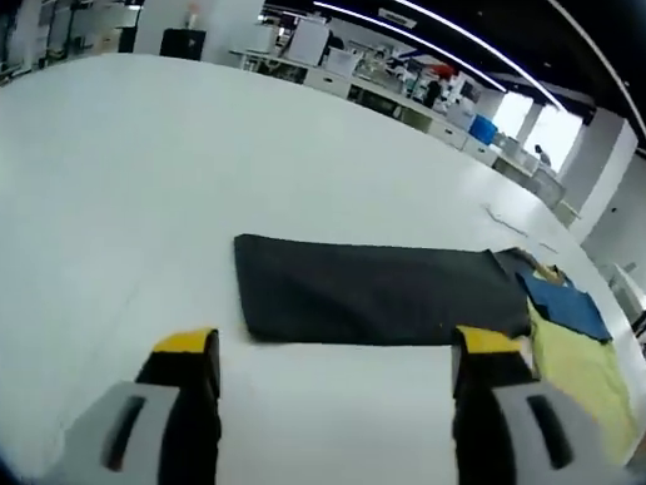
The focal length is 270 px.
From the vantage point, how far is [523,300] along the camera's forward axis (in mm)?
262

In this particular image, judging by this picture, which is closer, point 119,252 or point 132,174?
point 119,252

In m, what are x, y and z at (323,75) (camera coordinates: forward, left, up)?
(1.900, 0.007, 1.392)

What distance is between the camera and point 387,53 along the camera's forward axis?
5080mm

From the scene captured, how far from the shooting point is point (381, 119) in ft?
2.675

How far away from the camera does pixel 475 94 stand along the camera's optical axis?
4121 mm

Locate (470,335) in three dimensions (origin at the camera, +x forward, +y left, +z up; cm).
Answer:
(9.4, -6.1, -4.1)

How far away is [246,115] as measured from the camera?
1.409ft

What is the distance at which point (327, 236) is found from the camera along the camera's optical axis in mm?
245

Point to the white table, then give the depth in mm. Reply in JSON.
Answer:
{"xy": [109, 178], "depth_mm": 195}

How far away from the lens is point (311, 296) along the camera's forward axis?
7.26 inches

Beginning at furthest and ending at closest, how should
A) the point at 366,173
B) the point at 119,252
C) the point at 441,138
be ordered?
1. the point at 441,138
2. the point at 366,173
3. the point at 119,252

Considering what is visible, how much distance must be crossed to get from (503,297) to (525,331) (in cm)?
5.2

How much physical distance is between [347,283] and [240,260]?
3.28 inches

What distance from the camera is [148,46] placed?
1568 mm

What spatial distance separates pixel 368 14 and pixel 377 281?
6834 millimetres

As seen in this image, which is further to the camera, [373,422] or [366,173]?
[366,173]

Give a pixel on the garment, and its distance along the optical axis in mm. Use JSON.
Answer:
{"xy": [447, 297], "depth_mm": 227}
